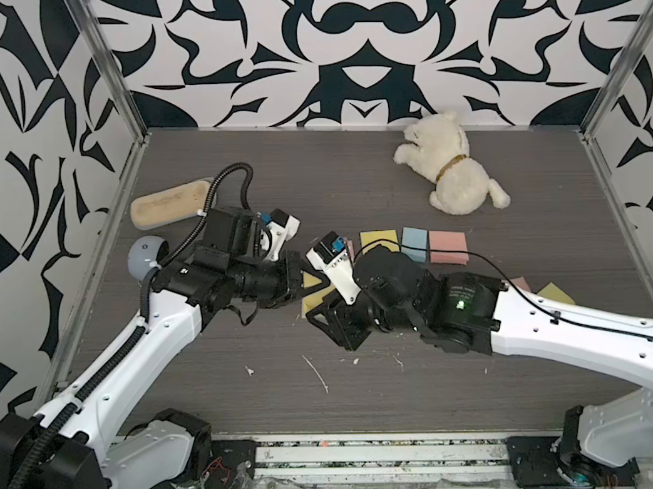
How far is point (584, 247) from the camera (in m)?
1.01
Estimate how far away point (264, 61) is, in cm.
109.3
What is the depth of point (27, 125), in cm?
84.0
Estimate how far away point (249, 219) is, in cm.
65.3
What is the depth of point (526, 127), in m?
1.26
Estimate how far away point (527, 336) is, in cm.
48.4
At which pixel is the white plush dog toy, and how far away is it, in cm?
(437, 147), 105.4 cm
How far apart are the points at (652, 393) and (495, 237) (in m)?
0.57
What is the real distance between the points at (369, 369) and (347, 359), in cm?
4.4
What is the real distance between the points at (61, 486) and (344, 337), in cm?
32.3
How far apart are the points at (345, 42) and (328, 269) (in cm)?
61.3
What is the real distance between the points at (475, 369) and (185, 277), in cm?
55.0
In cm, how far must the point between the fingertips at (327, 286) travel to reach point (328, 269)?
14.3
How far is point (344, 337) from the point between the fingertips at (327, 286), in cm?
16.0
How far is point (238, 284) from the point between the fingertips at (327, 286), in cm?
16.3
